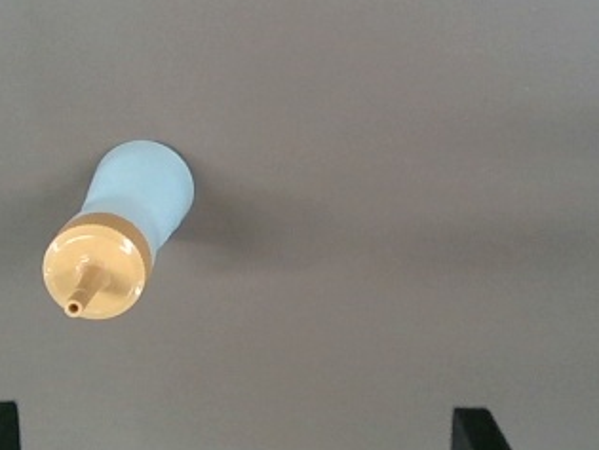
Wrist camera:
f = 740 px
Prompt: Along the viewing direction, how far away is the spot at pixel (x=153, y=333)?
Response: Estimated at 56.4 centimeters.

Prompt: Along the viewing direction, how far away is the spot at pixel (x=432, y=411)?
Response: Estimated at 59.2 centimeters.

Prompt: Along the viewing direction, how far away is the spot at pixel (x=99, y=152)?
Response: Estimated at 51.6 centimeters.

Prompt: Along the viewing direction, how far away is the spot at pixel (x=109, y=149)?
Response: Estimated at 51.5 centimeters.

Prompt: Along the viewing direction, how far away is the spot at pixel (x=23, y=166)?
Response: Estimated at 51.8 centimeters.

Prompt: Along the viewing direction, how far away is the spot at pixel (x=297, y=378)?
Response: Estimated at 58.0 centimeters.

